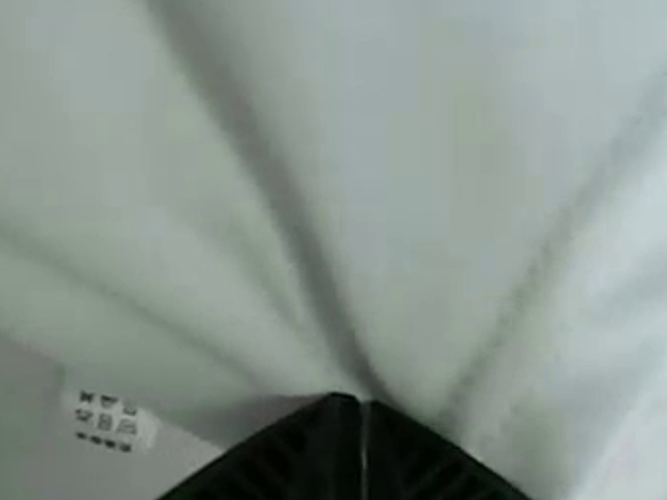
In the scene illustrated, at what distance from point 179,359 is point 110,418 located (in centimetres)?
1.6

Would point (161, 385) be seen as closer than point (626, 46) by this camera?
No

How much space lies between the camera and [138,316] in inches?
5.52

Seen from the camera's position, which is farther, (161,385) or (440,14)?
(161,385)

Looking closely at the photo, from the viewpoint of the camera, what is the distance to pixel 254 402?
142 millimetres

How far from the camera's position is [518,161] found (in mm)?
122

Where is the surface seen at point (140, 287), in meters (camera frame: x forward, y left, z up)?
(0.139, 0.030, -0.006)

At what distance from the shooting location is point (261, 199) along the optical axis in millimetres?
135

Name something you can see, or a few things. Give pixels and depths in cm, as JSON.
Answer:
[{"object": "white shirt", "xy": [409, 124], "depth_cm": 12.3}, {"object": "small label", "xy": [106, 418], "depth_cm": 12.9}]

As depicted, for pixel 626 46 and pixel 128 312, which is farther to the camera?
pixel 128 312

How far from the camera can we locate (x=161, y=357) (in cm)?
14.1

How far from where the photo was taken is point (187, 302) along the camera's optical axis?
139mm

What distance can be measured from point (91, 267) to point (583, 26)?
0.08 m

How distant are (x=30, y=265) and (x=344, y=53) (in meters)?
0.06

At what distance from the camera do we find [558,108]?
118mm

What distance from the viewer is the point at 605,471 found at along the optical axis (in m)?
0.13

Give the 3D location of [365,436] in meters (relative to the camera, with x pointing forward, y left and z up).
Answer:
(0.136, -0.005, -0.029)

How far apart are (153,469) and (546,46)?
0.266ft
